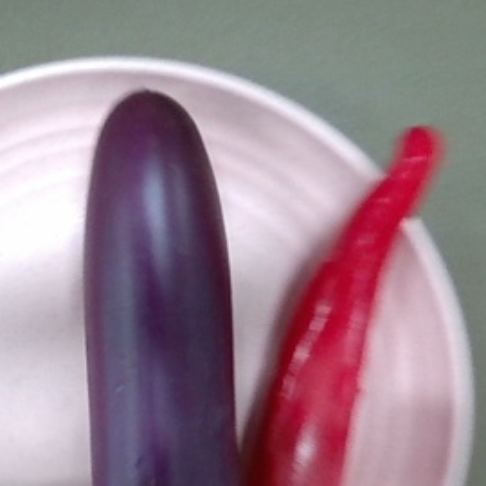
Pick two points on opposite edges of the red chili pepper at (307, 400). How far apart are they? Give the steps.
Actual size ≈ 2.5 cm
Edge pixels: (268, 389), (351, 412)
Size in the image = √((351 − 268)² + (412 − 389)²) = 86 px
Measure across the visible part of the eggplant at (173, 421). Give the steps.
Actual size ≈ 3.6 cm
Edge pixels: (90, 424), (234, 419)
Size in the image = √((234 − 90)² + (424 − 419)²) = 144 px
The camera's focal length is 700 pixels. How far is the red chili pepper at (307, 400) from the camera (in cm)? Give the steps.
Distance from the camera = focal length × actual size / size in the image = 700 × 2.5 / 86 = 20.3 cm
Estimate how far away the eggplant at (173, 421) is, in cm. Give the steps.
Distance from the camera = focal length × actual size / size in the image = 700 × 3.6 / 144 = 17.5 cm
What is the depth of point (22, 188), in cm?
20.3
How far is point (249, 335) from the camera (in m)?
0.215
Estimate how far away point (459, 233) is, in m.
0.221
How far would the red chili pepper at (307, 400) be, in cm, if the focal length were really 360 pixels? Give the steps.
Distance from the camera = focal length × actual size / size in the image = 360 × 2.5 / 86 = 10.5 cm
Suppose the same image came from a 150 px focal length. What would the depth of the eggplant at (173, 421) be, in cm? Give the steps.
Distance from the camera = focal length × actual size / size in the image = 150 × 3.6 / 144 = 3.8 cm
